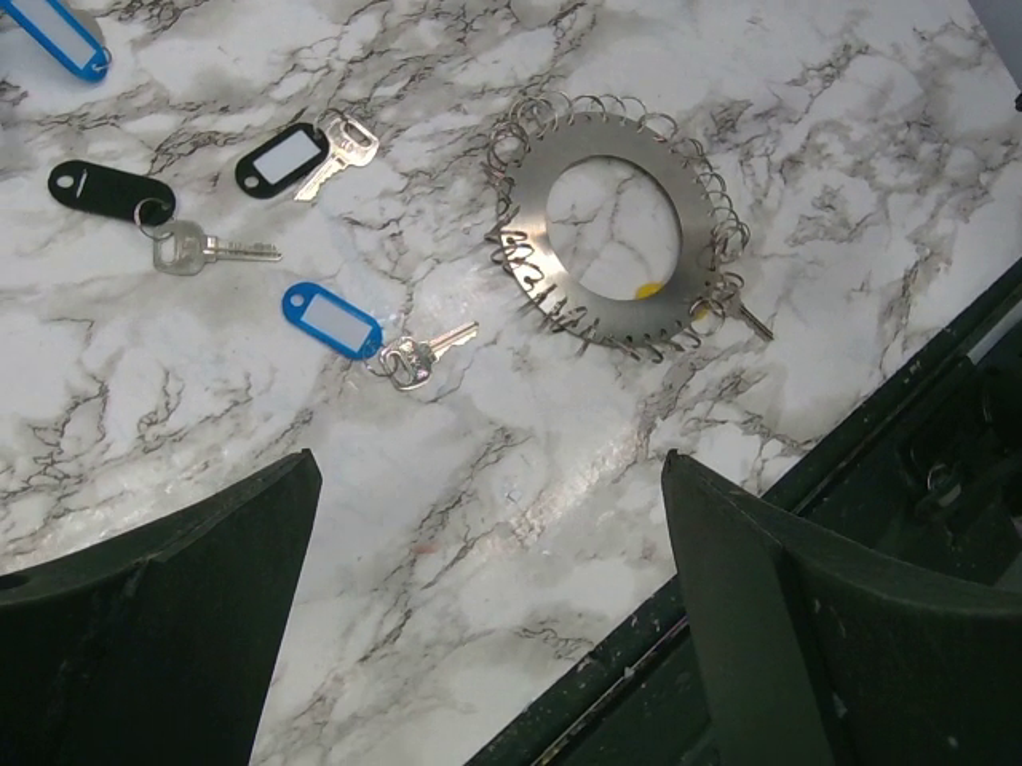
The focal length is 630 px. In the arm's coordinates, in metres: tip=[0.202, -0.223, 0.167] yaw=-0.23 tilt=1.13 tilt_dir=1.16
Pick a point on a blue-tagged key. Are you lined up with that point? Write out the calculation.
Blue-tagged key: at (313, 310)
Where the gripper would land if it went straight down: (384, 501)
Gap right in the picture ≈ -0.037 m
Gap up in the picture ≈ 0.087 m
Picture right, in the arm's axes = (cos(yaw), sin(yaw)) = (cos(-0.23), sin(-0.23)) = (0.974, -0.228)
Picture up, in the arm's axes = (-sin(yaw), cos(yaw)) = (0.228, 0.974)
Move = gap right × picture right + gap up × picture up = -0.037 × (0.974, -0.228) + 0.087 × (0.228, 0.974) = (-0.016, 0.093) m
New position = tip + move = (0.202, -0.223) + (-0.016, 0.093) = (0.186, -0.130) m
Distance to move = √((-0.016)² + 0.093²) = 0.094 m
Lined up (within 0.02 m)? 0.094 ≥ 0.02, so no
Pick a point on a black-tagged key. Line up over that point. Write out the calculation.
Black-tagged key: at (299, 147)
Where the gripper would land if it went straight down: (384, 501)
Gap right in the picture ≈ -0.049 m
Gap up in the picture ≈ 0.166 m
Picture right, in the arm's axes = (cos(yaw), sin(yaw)) = (cos(-0.23), sin(-0.23)) = (0.974, -0.228)
Picture up, in the arm's axes = (-sin(yaw), cos(yaw)) = (0.228, 0.974)
Move = gap right × picture right + gap up × picture up = -0.049 × (0.974, -0.228) + 0.166 × (0.228, 0.974) = (-0.010, 0.173) m
New position = tip + move = (0.202, -0.223) + (-0.010, 0.173) = (0.192, -0.050) m
Distance to move = √((-0.010)² + 0.173²) = 0.173 m
Already lined up (within 0.02 m)? 0.173 ≥ 0.02, so no
